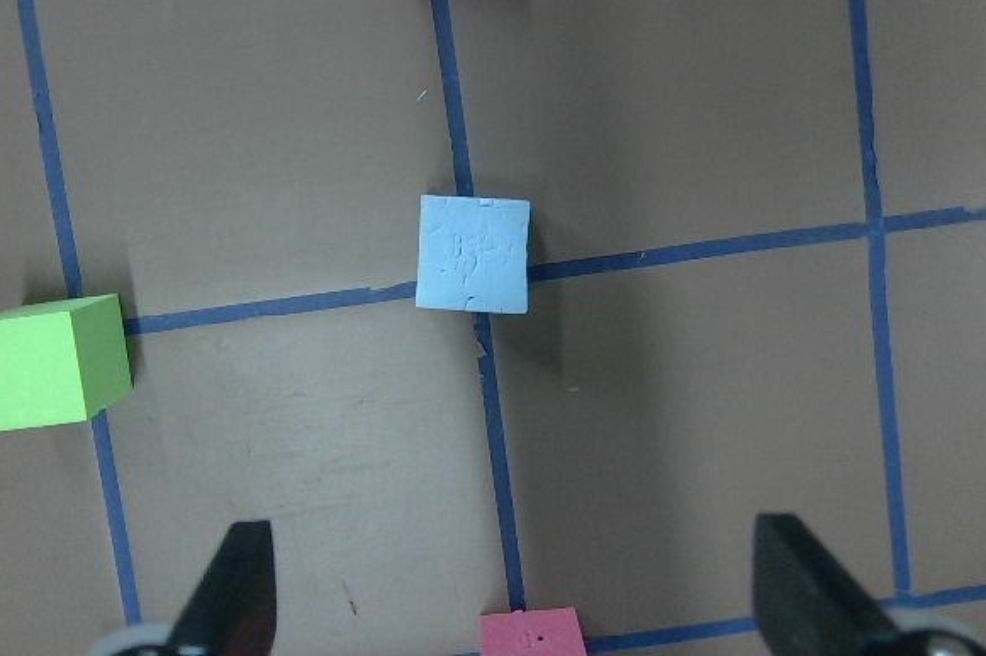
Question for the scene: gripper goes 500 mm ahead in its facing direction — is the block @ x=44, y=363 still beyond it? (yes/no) No.
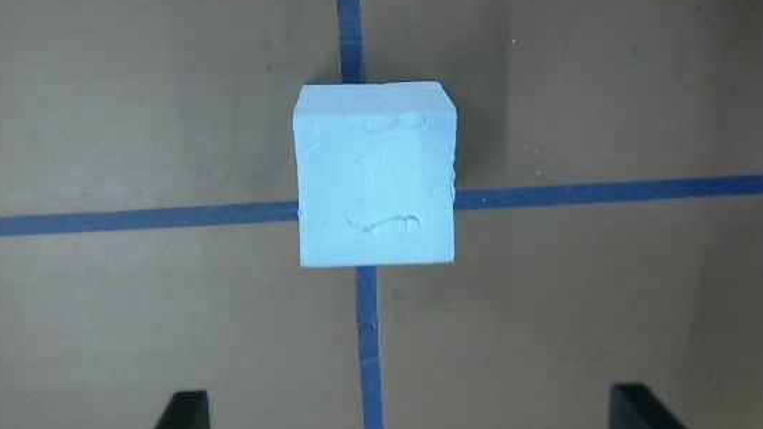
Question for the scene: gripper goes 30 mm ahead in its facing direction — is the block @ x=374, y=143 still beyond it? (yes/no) Yes.
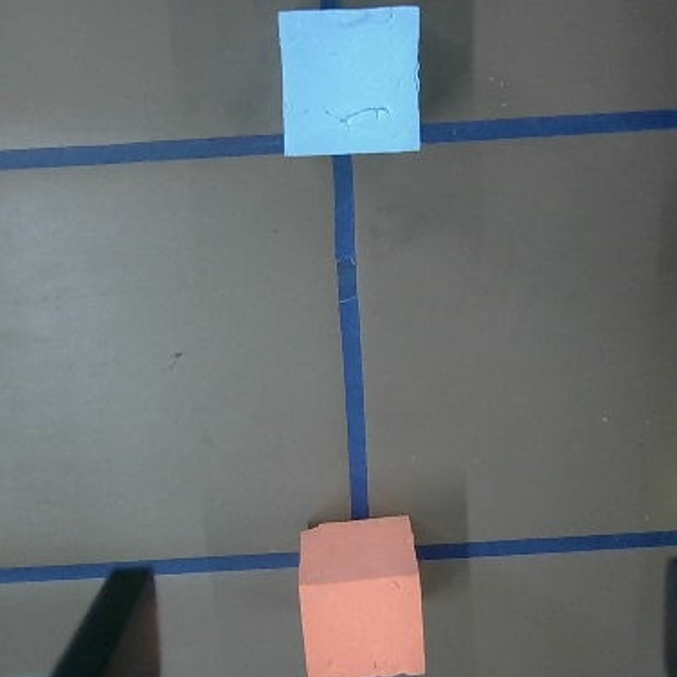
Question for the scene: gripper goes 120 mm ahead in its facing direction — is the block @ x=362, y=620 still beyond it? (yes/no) Yes.
